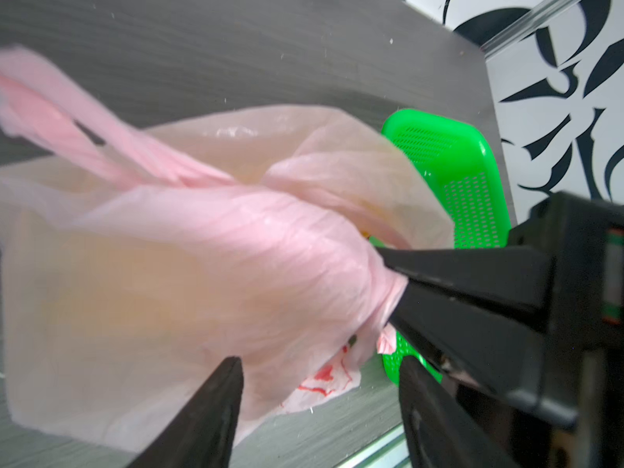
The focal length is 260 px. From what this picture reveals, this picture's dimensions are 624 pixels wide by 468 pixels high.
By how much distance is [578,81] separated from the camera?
0.589 meters

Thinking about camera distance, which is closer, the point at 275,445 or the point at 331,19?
the point at 275,445

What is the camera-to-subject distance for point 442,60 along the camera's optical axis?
581 mm

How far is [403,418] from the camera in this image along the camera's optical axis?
9.1cm

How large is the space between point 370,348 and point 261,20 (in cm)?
40.9

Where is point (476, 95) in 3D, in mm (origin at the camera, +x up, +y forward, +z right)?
(330, 644, 420)

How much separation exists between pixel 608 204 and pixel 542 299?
42 mm

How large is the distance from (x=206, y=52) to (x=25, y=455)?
37.4 centimetres

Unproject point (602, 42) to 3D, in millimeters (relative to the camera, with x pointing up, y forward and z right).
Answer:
(402, 549, 650)

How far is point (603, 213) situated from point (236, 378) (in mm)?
136

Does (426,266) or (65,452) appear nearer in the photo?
(426,266)

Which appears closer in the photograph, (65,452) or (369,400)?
(65,452)

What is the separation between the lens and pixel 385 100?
45.9cm

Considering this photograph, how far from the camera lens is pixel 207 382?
8.2 centimetres

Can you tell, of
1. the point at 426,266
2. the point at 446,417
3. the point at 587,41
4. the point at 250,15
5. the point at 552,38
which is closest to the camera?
the point at 446,417

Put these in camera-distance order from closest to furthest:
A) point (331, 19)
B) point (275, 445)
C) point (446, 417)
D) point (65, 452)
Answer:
point (446, 417) < point (65, 452) < point (275, 445) < point (331, 19)

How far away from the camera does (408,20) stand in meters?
0.535

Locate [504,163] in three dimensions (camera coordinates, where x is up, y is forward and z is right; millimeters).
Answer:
(174, 670, 509)

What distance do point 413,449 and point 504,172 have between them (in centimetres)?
77.5

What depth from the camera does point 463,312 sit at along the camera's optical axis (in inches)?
3.59

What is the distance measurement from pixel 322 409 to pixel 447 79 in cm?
66.1

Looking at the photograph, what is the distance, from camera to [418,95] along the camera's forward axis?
1.688 ft

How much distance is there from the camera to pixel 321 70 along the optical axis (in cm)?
39.1
